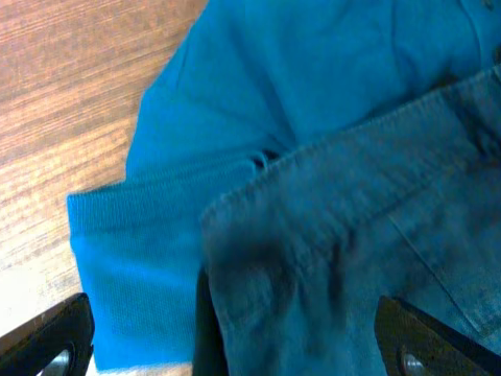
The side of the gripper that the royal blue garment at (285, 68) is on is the right.
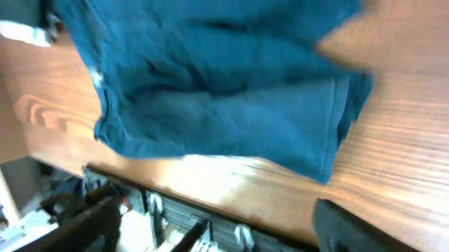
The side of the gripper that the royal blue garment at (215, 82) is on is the left.
